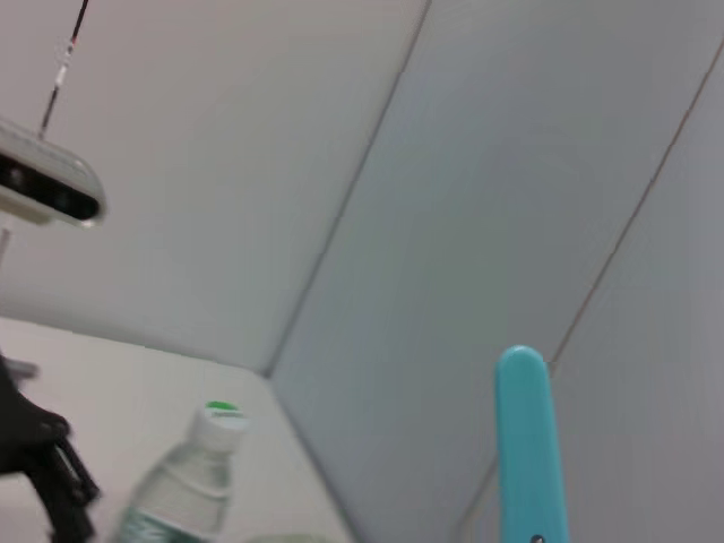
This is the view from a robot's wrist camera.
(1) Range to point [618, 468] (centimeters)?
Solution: ~48.7 centimeters
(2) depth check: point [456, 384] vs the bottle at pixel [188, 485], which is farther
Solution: point [456, 384]
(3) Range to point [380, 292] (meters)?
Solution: ~0.761 meters
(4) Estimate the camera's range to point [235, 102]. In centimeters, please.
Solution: ~79.2 centimeters
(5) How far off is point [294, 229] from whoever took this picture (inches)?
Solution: ~34.4 inches
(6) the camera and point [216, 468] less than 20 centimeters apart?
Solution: no
